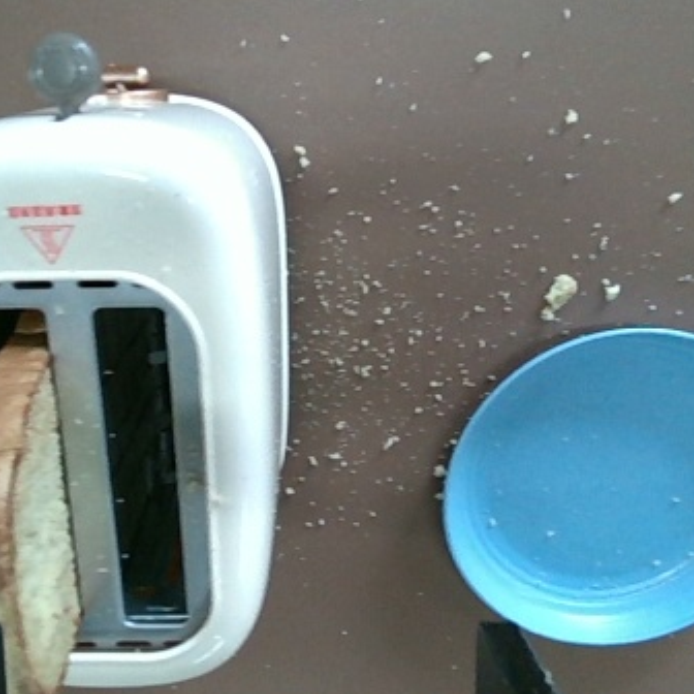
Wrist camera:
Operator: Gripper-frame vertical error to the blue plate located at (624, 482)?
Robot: 48mm down
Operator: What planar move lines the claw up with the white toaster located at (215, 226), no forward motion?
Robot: 15mm to the left / 89mm up
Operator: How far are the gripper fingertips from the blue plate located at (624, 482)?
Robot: 359mm
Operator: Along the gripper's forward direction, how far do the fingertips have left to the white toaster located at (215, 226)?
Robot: 105mm
